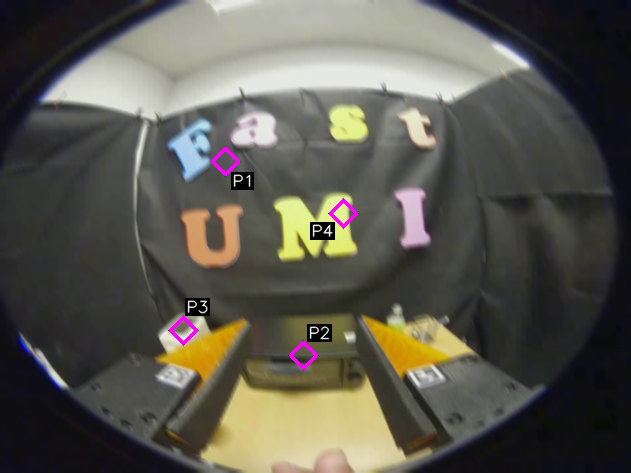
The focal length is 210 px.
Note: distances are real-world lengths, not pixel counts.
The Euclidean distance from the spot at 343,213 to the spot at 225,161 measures 640 mm.
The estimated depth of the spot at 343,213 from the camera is 945 mm.
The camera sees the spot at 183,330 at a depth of 568 mm.
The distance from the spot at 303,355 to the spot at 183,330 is 460 mm.
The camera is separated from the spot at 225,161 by 904 mm.
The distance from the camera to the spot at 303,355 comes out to 443 mm.
